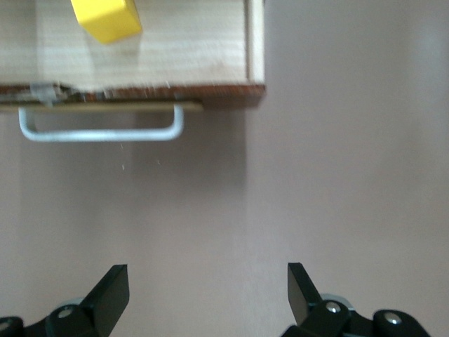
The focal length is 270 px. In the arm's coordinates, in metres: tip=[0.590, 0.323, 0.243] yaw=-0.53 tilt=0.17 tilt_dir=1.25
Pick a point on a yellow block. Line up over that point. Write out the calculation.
Yellow block: pixel (111, 20)
Going straight down, the gripper lands at: (223, 217)
Offset right in the picture: about -0.101 m
Offset up in the picture: about 0.211 m
Picture right, in the arm's axes = (cos(yaw), sin(yaw)) = (cos(-0.53), sin(-0.53)) = (0.863, -0.506)
Picture up, in the arm's axes = (-sin(yaw), cos(yaw)) = (0.506, 0.863)
Move = offset right * picture right + offset up * picture up = -0.101 * (0.863, -0.506) + 0.211 * (0.506, 0.863) = (0.020, 0.233) m
New position = tip + move = (0.590, 0.323) + (0.020, 0.233) = (0.610, 0.556) m
Distance to move = sqrt(0.020^2 + 0.233^2) = 0.234 m
Already lined up (within 0.02 m)? 0.234 >= 0.02, so no
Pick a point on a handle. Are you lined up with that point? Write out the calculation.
Handle: pixel (165, 133)
Going straight down, the gripper lands at: (223, 217)
Offset right in the picture: about -0.048 m
Offset up in the picture: about 0.099 m
Picture right, in the arm's axes = (cos(yaw), sin(yaw)) = (cos(-0.53), sin(-0.53)) = (0.863, -0.506)
Picture up, in the arm's axes = (-sin(yaw), cos(yaw)) = (0.506, 0.863)
Move = offset right * picture right + offset up * picture up = -0.048 * (0.863, -0.506) + 0.099 * (0.506, 0.863) = (0.009, 0.110) m
New position = tip + move = (0.590, 0.323) + (0.009, 0.110) = (0.599, 0.433) m
Distance to move = sqrt(0.009^2 + 0.110^2) = 0.110 m
Lined up (within 0.02 m)? 0.110 >= 0.02, so no
